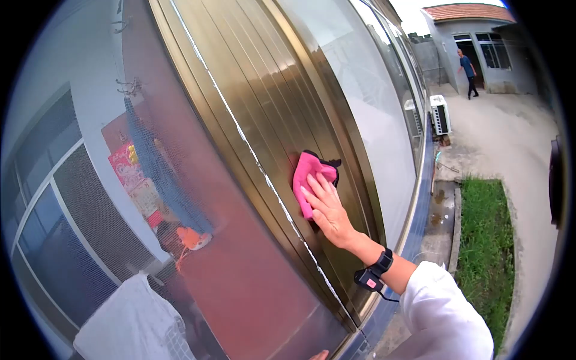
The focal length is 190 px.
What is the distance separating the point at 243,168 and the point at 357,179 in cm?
33.1

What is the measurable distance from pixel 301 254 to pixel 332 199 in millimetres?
119

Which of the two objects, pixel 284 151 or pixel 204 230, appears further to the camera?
pixel 204 230

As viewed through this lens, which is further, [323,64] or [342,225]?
[323,64]

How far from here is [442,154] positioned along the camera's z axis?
2175 mm

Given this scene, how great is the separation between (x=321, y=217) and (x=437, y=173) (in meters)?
2.59

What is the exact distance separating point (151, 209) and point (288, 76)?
1.39 metres

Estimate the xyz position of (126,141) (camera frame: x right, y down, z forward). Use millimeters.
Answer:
(-1115, -288, 946)

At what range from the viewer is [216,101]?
224mm

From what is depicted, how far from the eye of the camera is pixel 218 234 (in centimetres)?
116.6

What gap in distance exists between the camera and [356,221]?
20.07 inches

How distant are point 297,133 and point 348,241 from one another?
23.1 cm

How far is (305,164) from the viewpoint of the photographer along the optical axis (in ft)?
1.07

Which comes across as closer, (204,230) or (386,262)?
(386,262)

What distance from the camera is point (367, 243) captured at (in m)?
0.32

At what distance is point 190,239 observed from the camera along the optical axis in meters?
1.12

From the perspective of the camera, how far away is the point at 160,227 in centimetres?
115.8

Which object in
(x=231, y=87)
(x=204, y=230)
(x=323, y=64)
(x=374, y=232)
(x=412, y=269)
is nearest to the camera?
(x=231, y=87)

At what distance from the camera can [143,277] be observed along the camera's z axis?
37.90 inches

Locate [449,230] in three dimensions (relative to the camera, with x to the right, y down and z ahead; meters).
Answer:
(1.737, 0.504, 1.279)

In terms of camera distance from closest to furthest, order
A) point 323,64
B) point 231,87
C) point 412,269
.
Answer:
1. point 231,87
2. point 412,269
3. point 323,64

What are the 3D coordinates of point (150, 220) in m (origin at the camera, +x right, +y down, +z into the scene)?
(-1.037, 0.302, 1.155)

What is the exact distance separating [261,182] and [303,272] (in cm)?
20.2
